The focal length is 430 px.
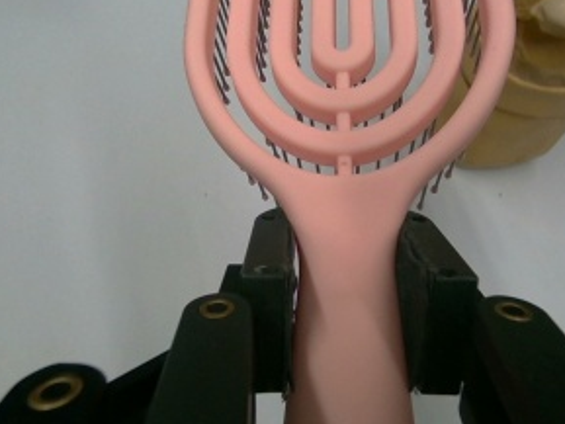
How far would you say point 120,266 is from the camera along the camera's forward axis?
21.9 cm

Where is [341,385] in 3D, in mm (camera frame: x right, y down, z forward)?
(10, 31, 75)

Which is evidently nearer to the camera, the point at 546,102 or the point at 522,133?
the point at 546,102

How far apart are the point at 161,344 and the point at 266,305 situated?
0.500 ft

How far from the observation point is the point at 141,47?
270 millimetres

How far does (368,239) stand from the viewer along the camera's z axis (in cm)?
8.6

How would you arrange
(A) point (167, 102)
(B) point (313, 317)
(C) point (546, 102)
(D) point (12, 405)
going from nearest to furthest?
(D) point (12, 405) < (B) point (313, 317) < (C) point (546, 102) < (A) point (167, 102)

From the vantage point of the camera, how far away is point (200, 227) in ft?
0.75

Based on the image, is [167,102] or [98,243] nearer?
[98,243]

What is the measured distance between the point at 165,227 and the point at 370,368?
172 millimetres

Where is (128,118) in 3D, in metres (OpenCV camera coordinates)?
(-0.090, -0.055, 0.251)

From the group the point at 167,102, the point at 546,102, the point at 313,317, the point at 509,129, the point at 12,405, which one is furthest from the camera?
the point at 167,102

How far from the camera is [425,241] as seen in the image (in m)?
0.08

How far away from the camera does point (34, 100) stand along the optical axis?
25.0cm

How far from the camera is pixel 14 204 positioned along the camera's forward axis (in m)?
0.23

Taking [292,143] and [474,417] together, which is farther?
[292,143]

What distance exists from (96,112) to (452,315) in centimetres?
23.9

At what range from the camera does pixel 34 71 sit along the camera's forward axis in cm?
25.7

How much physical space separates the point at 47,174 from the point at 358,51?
0.20 m

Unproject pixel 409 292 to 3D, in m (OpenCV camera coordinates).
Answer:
(0.024, 0.015, 0.078)

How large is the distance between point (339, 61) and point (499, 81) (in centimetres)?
3.6

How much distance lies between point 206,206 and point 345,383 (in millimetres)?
171

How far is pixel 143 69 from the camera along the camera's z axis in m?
0.26
